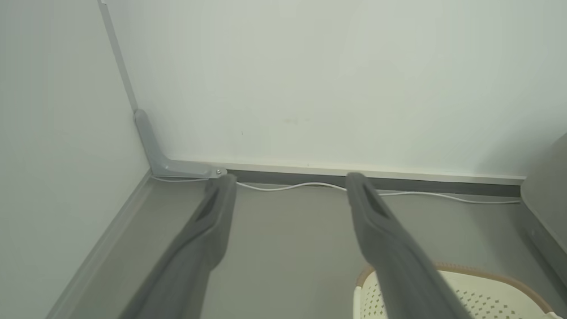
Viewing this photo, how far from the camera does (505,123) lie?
639 mm

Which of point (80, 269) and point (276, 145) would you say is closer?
point (80, 269)

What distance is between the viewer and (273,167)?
0.79 m

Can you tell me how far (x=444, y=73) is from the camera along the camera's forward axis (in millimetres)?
584

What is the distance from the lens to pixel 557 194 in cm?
50.6

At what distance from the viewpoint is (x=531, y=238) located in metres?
0.59

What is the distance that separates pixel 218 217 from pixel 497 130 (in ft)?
2.62

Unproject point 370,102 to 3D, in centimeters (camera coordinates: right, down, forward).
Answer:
(20.8, -13.6, 64.5)

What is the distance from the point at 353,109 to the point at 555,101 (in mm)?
470

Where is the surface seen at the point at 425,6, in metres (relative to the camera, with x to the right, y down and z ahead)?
(0.274, -0.296, 0.510)

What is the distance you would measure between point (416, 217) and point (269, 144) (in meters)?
0.44

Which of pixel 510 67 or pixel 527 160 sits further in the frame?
pixel 527 160

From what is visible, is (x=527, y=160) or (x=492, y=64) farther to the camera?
(x=527, y=160)

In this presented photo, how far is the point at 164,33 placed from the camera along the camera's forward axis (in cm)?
59.7

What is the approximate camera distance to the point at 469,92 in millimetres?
601

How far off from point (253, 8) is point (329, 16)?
0.15 m

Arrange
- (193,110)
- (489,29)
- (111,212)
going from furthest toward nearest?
(193,110) > (111,212) > (489,29)

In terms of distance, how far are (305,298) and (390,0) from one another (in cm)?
60.6

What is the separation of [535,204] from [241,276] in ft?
2.17

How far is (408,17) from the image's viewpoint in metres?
0.53

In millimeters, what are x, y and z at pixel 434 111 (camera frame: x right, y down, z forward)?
(365, -116, 640)

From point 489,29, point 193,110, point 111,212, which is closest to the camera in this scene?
point 489,29

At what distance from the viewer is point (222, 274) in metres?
0.59
